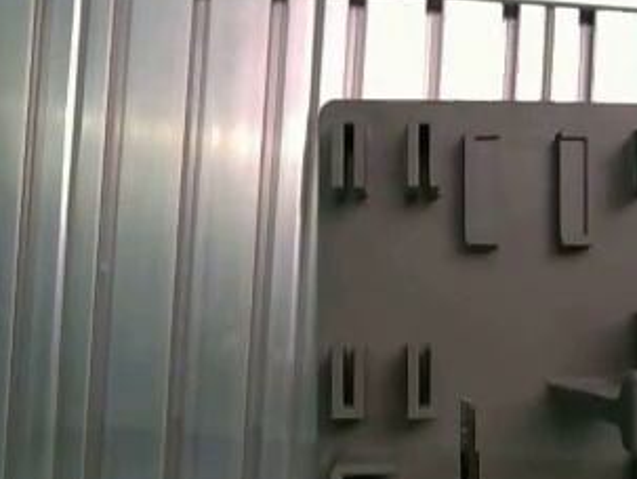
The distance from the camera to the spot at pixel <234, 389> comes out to four hundred twenty-one millimetres.
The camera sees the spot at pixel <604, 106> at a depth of four hundred twenty-one millimetres.
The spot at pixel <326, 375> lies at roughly four hundred thirteen millimetres from the camera.
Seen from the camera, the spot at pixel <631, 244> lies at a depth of four hundred ten millimetres.
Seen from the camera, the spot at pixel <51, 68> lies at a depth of four hundred fifty-one millimetres.
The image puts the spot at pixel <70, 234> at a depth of four hundred thirty-eight millimetres.
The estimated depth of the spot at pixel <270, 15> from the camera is four hundred forty-seven millimetres.
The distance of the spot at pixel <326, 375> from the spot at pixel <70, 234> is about one hundred forty-seven millimetres.
